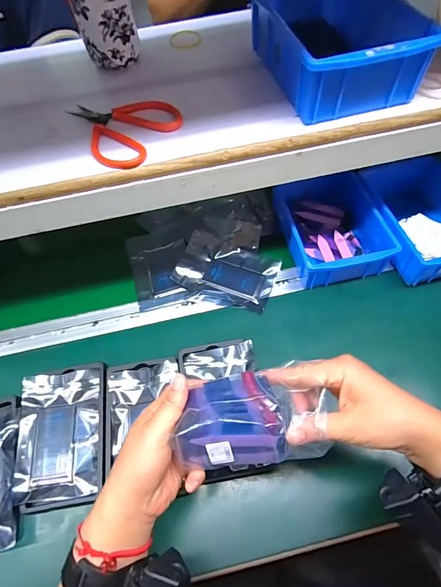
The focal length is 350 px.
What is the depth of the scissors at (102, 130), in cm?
36.9
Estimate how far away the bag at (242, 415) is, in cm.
30.8
